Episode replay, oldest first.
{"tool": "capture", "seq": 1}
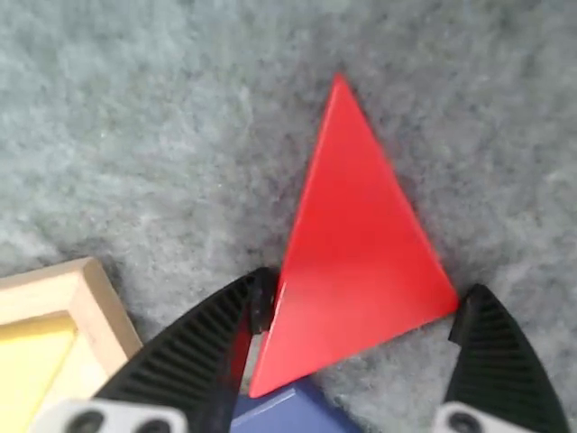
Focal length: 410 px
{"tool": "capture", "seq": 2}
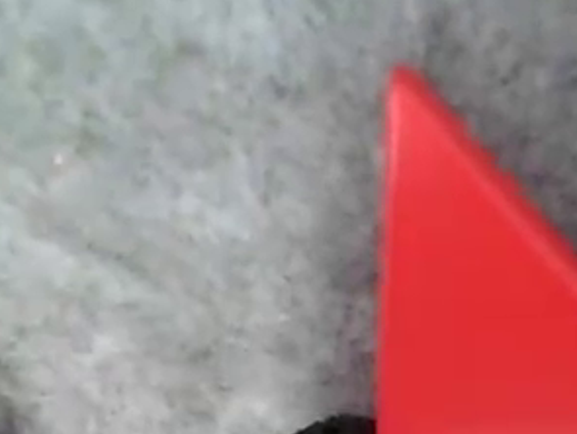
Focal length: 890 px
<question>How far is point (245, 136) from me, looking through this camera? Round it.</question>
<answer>About 10 centimetres from the camera.</answer>
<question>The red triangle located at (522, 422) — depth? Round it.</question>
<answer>10 centimetres or so.</answer>
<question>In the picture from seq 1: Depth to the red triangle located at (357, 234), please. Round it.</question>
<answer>11 centimetres or so.</answer>
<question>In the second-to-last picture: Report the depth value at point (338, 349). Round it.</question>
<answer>Maybe 12 centimetres.</answer>
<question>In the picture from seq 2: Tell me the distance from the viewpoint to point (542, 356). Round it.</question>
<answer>Depth: 10 centimetres.</answer>
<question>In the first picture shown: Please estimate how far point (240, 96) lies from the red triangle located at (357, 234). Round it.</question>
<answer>Roughly 5 centimetres.</answer>
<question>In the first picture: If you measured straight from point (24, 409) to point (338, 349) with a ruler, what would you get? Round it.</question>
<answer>About 11 centimetres.</answer>
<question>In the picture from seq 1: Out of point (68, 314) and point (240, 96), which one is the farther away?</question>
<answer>Point (68, 314) is deeper.</answer>
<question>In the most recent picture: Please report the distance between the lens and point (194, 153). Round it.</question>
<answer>About 11 centimetres from the camera.</answer>
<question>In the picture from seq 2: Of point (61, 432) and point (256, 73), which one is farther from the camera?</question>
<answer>That would be point (61, 432).</answer>
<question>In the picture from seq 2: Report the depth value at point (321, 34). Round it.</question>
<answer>Estimated at 10 centimetres.</answer>
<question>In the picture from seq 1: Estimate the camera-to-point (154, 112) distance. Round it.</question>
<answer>Point (154, 112) sits about 10 centimetres away.</answer>
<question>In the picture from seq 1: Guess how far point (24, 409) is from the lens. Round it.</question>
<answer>Roughly 14 centimetres from the viewpoint.</answer>
